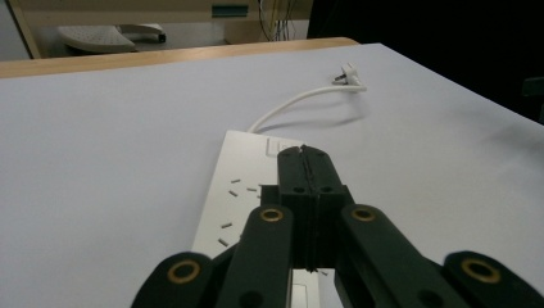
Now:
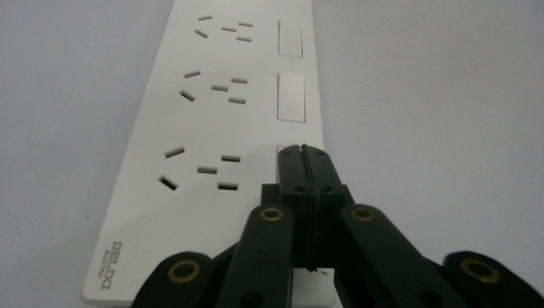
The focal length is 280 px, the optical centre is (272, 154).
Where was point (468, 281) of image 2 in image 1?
on the gripper
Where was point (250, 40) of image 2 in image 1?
hidden
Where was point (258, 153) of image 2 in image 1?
hidden
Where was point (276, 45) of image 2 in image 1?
hidden
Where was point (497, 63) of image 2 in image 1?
[455, 206]
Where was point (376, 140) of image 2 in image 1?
hidden
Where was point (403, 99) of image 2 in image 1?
hidden
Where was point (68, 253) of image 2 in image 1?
out of view
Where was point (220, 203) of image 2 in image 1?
out of view
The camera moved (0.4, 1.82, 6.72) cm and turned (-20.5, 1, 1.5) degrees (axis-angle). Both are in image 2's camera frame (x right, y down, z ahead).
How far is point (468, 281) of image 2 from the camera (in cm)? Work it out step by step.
In image 1: it moves with the camera, so can't triangulate
Estimated depth ≈ 5.5 cm
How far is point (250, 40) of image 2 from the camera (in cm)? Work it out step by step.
In image 1: hidden, so can't triangulate
Estimated depth ≈ 15.7 cm
